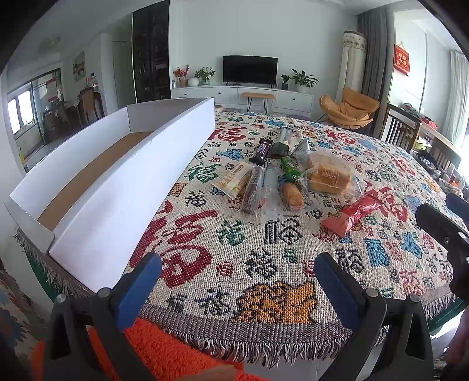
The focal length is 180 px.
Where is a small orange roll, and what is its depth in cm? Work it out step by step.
Location: (292, 195)
Edge pixels: (284, 201), (299, 190)
Size in the image = √((299 - 284)² + (201 - 190)²) = 19 px
Real size ≈ 2.8 cm
Distance = focal length × real size / size in the image = 180 × 2.8 / 19 = 26.5 cm
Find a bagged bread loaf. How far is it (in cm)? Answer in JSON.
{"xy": [328, 174], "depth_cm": 25.5}
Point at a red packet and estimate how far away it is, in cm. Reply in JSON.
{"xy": [353, 215], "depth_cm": 21.6}
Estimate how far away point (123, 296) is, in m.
0.060
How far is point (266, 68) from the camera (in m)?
2.271
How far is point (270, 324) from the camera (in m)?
0.141
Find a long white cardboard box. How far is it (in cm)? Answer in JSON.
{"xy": [132, 182], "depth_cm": 18.0}
